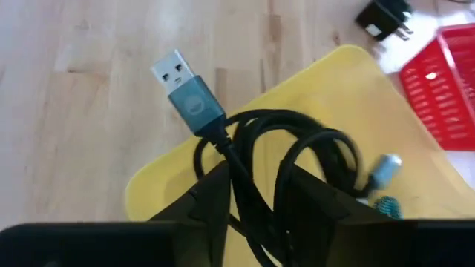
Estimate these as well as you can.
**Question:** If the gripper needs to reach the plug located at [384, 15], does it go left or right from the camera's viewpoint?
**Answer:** right

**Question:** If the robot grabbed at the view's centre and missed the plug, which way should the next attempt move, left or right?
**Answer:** right

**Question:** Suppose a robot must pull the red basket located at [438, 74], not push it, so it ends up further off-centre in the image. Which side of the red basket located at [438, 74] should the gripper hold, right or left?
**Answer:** right

